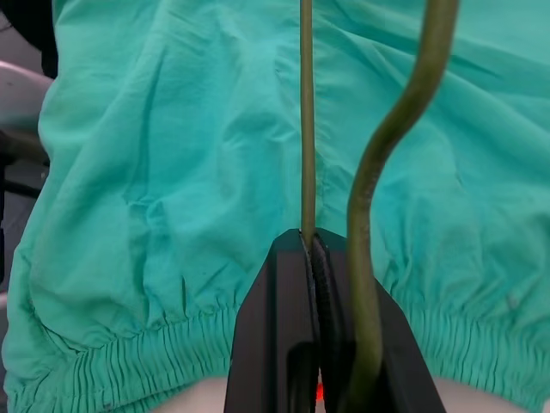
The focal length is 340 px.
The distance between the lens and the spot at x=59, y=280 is 0.123 meters.
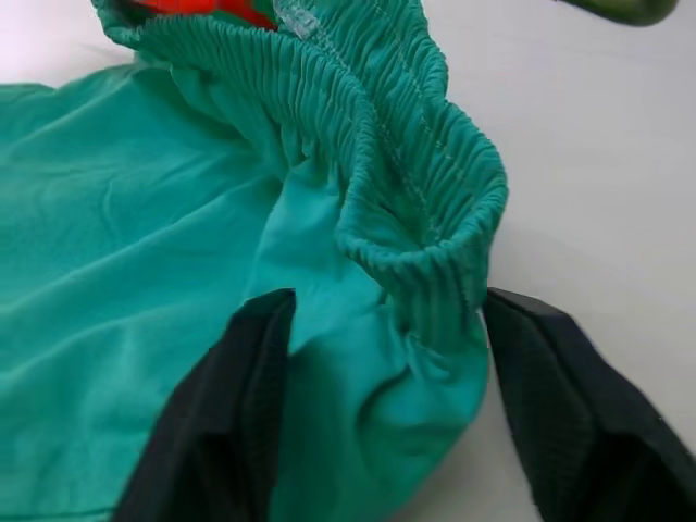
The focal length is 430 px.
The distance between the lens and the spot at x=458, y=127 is 0.093 meters.
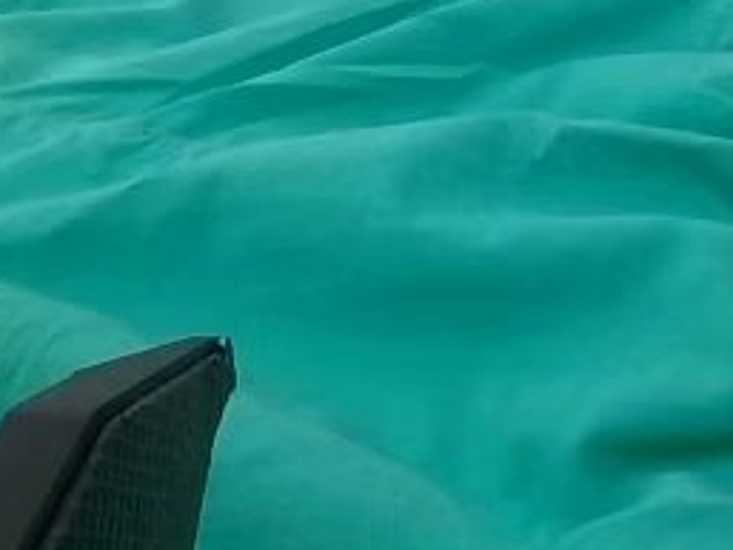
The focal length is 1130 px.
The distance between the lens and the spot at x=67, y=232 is 0.228 meters.
